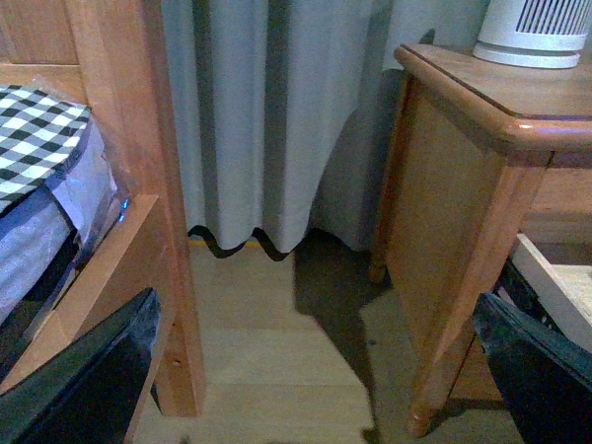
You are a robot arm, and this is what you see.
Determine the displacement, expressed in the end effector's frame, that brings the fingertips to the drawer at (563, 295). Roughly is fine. In the end effector's own frame, reaching the drawer at (563, 295) takes a move of 22 centimetres to the right, 14 centimetres down and 17 centimetres forward.
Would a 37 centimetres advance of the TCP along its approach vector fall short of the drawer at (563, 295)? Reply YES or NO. NO
